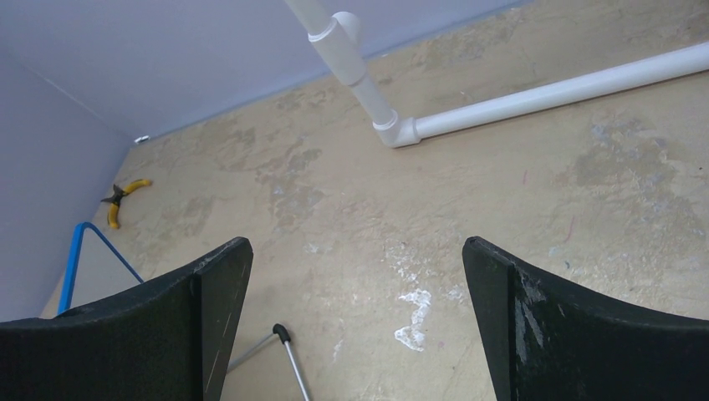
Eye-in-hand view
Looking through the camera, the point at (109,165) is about 86.6 centimetres away.
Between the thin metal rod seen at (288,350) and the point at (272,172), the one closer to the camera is the thin metal rod seen at (288,350).
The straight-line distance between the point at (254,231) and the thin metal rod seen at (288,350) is 19.1 centimetres.
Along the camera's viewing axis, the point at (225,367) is 11.8 centimetres out.
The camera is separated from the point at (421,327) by 34.8 centimetres.
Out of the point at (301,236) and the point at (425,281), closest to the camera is the point at (425,281).
